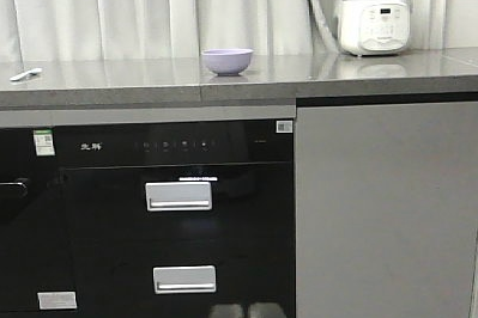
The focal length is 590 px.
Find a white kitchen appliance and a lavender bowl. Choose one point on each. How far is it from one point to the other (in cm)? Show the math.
White kitchen appliance: pixel (374, 18), depth ≈ 162.9 cm
Lavender bowl: pixel (225, 62), depth ≈ 148.2 cm
Gap across the image ≈ 42.8 cm
Depth gap = 162.9 − 148.2 = 14.7 cm
Total distance = √(gap across the image² + depth gap²) = √(42.8² + 14.7²) = 45.3 cm
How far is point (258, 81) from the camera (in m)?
1.423
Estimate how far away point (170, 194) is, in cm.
150.4
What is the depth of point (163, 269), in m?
1.579
